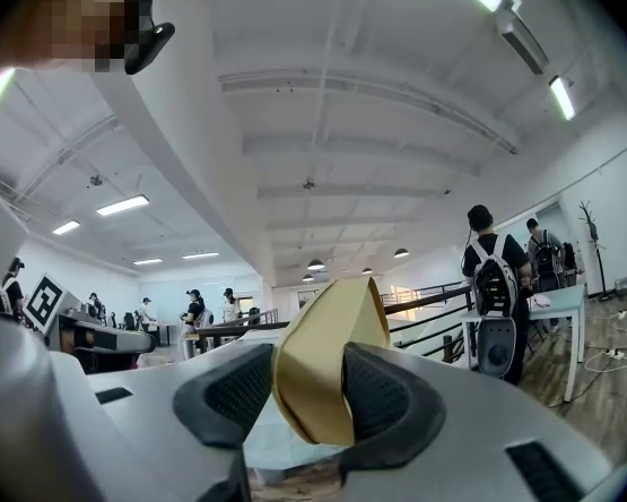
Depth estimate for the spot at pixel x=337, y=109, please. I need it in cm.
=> 212.7 centimeters
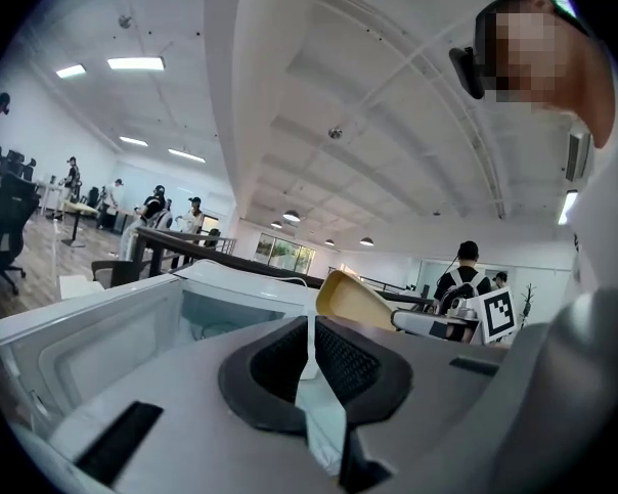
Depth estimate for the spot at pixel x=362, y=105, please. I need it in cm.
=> 185.4 centimeters
